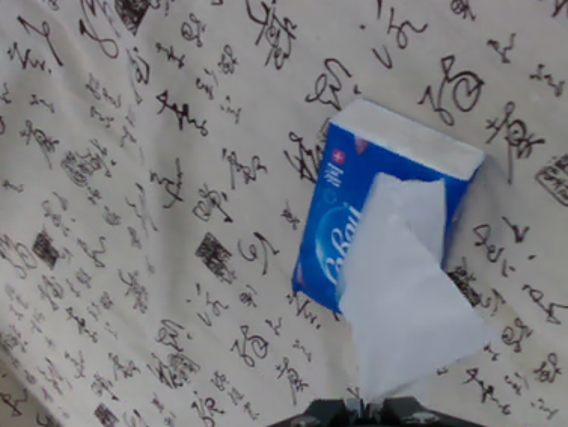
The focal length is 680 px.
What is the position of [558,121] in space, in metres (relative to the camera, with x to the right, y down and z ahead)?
(0.156, -0.053, 0.375)

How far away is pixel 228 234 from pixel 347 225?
0.163m

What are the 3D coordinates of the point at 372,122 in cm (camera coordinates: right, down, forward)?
(5.5, -5.6, 41.9)

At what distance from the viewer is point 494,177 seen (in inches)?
16.05

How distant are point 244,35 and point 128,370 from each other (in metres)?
0.390

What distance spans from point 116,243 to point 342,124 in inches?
12.06

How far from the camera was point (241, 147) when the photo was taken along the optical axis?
1.682ft

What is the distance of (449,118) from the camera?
410 millimetres

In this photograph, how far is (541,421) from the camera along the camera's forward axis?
0.462 m

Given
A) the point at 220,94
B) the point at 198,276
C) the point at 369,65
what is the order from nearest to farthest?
the point at 369,65
the point at 220,94
the point at 198,276

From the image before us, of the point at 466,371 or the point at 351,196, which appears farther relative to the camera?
the point at 466,371

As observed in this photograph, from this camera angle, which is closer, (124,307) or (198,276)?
(198,276)

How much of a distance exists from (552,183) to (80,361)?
548 mm

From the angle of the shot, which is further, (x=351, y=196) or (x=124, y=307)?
(x=124, y=307)

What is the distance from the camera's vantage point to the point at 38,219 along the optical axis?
68.5cm

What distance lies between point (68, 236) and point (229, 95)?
25.7 cm

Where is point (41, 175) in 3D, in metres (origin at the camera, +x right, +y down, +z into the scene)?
(-0.217, -0.033, 0.652)

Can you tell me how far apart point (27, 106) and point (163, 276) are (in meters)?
0.180

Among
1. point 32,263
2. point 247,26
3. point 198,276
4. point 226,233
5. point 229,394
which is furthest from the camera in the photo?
point 32,263

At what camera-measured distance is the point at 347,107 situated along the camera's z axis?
0.429 meters

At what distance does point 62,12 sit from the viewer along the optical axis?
1.803ft

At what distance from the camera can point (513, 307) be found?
0.437 meters

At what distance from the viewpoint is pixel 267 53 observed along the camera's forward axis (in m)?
0.465
